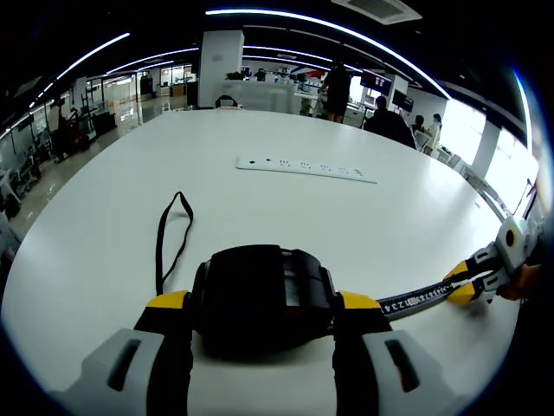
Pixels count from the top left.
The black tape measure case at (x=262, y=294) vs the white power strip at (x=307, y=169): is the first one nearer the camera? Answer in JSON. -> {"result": true}
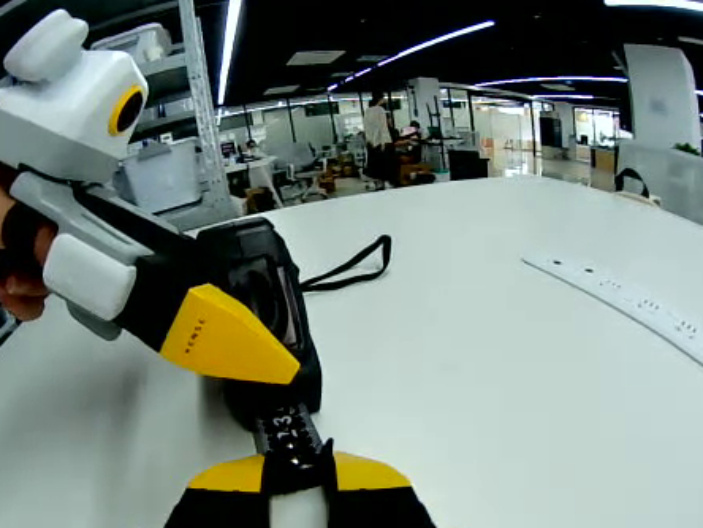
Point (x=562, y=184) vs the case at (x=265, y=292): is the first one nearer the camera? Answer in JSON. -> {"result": false}
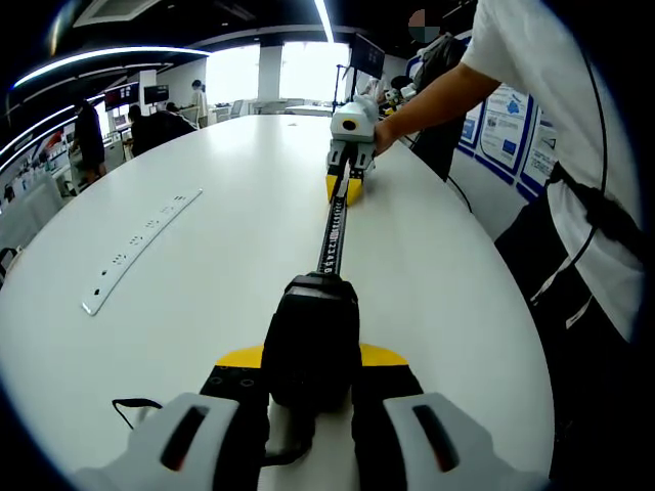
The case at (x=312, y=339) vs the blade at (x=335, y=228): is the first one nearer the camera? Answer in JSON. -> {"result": true}
